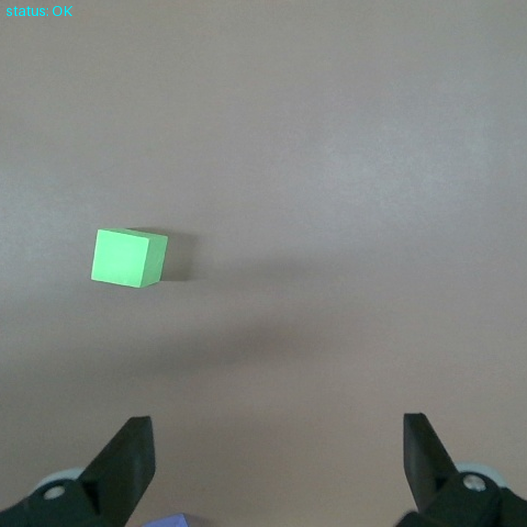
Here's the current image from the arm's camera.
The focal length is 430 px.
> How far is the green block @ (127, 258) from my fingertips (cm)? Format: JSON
{"answer_cm": 36.8}
